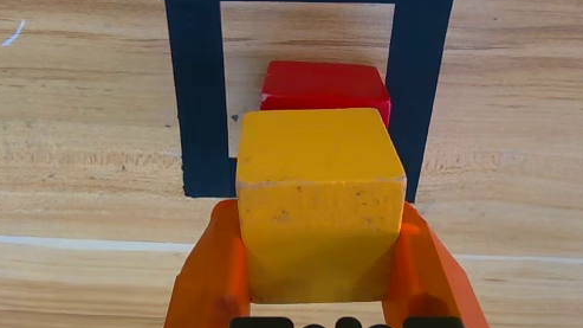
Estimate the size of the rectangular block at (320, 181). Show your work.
Actual size ≈ 5.3 cm
Edge pixels: (319, 111), (323, 301)
Size in the image = √((323 - 319)² + (301 - 111)²) = 190 px
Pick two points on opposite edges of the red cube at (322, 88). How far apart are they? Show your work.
Actual size ≈ 4.1 cm
Edge pixels: (265, 81), (390, 97)
Size in the image = √((390 - 265)² + (97 - 81)²) = 126 px
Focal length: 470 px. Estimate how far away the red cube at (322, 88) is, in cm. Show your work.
Distance from the camera = focal length · actual size / size in the image = 470 · 4.1 / 126 = 15.3 cm
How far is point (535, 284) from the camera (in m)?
0.227
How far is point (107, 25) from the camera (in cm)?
17.0
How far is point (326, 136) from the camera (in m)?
0.122
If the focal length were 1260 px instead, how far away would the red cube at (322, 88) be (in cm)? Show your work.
Distance from the camera = focal length · actual size / size in the image = 1260 · 4.1 / 126 = 41.0 cm
